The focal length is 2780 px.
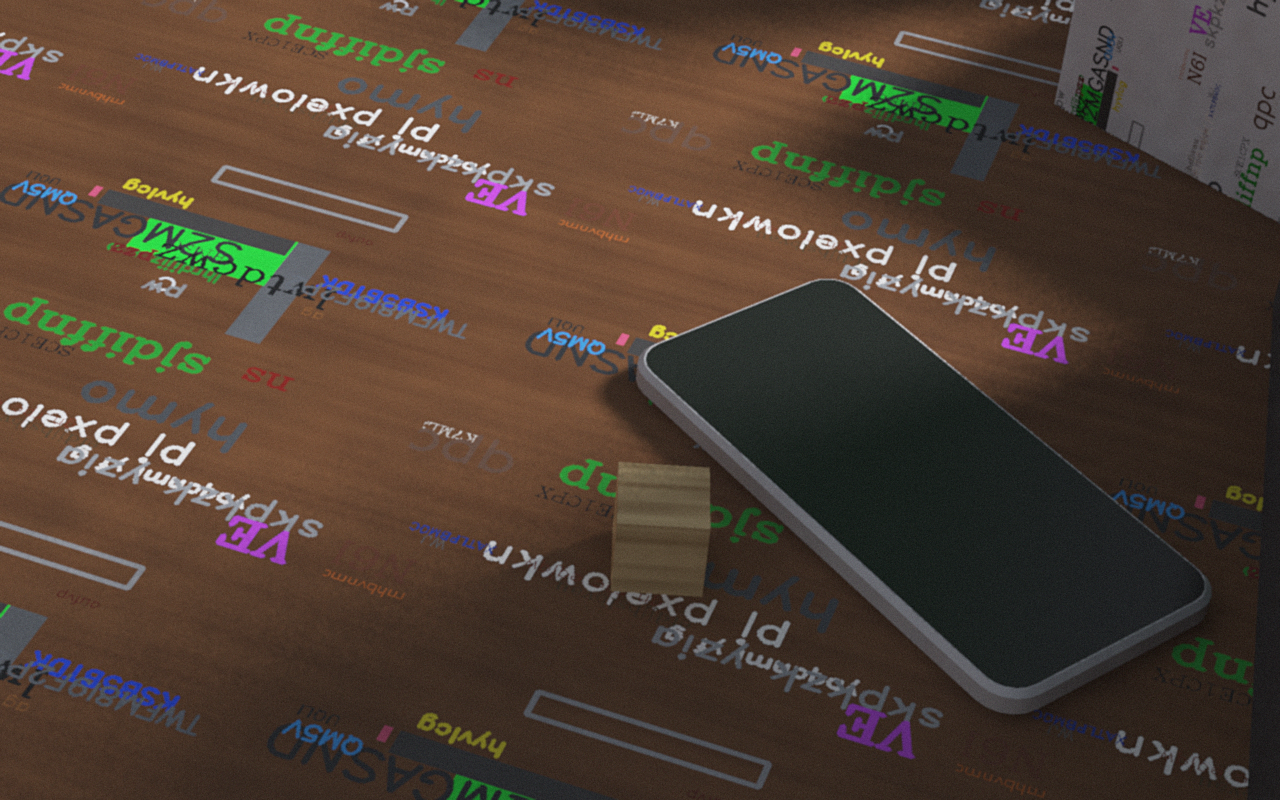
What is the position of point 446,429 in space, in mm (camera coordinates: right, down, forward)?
(-49, 7, 699)

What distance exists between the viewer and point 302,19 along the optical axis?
84.1 centimetres

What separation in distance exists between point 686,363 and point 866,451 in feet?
0.178

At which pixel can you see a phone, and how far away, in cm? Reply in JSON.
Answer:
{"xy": [925, 494], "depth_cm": 68.1}

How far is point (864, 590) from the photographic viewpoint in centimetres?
66.0

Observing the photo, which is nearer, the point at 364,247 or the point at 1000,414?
the point at 1000,414

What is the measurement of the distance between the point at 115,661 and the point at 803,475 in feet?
0.567

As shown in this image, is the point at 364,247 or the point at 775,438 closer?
the point at 775,438

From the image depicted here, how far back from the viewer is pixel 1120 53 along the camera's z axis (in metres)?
0.808

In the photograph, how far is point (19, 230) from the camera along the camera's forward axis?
75.0 cm

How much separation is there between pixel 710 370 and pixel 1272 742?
7.22 inches

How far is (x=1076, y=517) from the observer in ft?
2.226

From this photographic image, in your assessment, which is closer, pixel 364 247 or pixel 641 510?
pixel 641 510

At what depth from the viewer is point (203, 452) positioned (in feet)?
2.250

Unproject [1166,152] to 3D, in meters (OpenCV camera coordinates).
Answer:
(0.154, -0.072, 0.812)

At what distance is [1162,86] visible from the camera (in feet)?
2.633

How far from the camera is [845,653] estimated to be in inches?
25.51
